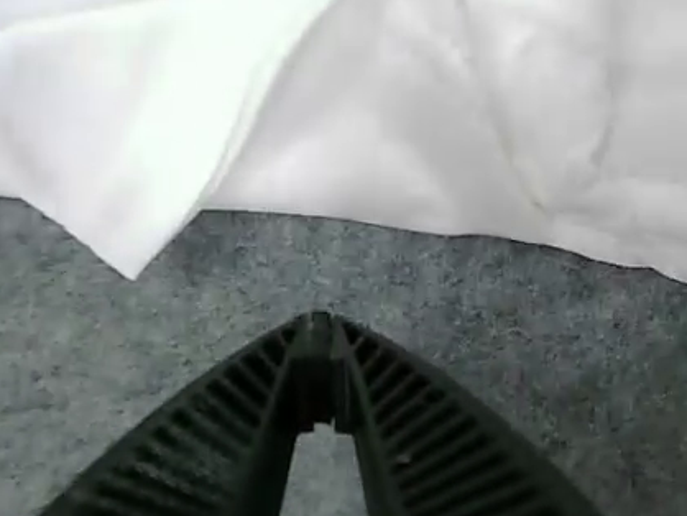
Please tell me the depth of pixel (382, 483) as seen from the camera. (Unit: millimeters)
~92 mm
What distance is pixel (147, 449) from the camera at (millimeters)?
~96 mm
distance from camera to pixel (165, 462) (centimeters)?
~9.5 cm
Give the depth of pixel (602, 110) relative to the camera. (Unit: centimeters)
~15.5 cm
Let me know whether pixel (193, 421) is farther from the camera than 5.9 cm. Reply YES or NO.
YES
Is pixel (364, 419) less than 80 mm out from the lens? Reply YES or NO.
NO
